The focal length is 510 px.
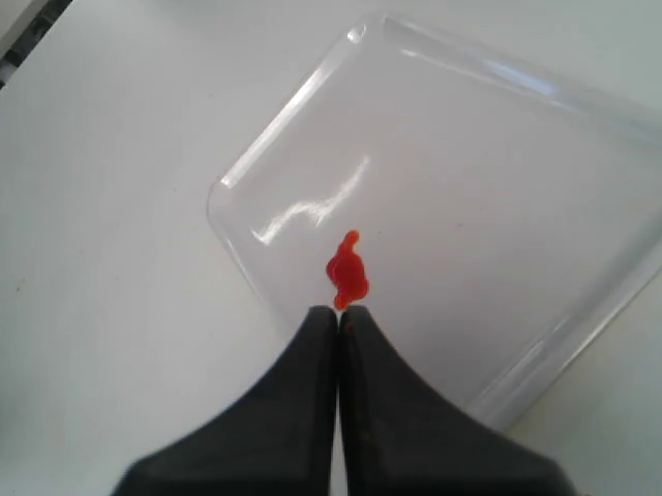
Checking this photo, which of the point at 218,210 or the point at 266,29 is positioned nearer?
the point at 218,210

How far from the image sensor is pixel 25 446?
0.385 metres

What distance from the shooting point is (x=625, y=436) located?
0.583 ft

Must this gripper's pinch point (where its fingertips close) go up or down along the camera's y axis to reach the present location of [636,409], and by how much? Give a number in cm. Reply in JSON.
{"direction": "down", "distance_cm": 3.0}

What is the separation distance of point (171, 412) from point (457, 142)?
23.2cm

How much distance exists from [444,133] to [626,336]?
139 mm

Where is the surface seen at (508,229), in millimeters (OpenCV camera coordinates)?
(82, 1, 236)

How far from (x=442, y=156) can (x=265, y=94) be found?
186 mm

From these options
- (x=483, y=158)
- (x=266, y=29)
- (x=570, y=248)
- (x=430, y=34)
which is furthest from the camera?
(x=266, y=29)

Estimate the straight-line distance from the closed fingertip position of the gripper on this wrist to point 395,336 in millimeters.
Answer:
130

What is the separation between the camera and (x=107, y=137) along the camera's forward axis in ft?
1.778

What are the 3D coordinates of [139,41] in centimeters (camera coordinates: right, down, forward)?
(-22.6, -22.0, 60.9)

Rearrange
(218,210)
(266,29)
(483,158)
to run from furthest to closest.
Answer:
(266,29), (218,210), (483,158)

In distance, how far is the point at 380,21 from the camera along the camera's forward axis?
14.18 inches

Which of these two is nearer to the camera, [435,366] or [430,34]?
[435,366]

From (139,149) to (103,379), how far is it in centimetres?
22.2

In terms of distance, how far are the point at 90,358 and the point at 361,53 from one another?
0.300 meters

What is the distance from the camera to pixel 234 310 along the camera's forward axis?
319mm

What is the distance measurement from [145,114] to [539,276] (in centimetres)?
42.7

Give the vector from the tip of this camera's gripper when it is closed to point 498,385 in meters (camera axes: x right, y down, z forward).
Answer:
(0.066, 0.031, 0.088)

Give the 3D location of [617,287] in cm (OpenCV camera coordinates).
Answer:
(11.1, 2.3, 19.9)

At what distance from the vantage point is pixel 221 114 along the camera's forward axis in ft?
1.419

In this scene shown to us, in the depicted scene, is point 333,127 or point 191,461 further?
point 333,127

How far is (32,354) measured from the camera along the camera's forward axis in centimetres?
43.7

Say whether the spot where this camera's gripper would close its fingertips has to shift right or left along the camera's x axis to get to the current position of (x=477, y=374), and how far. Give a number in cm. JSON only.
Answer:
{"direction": "right", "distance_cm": 6.0}

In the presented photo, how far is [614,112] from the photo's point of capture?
232 millimetres

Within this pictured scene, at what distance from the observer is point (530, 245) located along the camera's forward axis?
0.227 metres
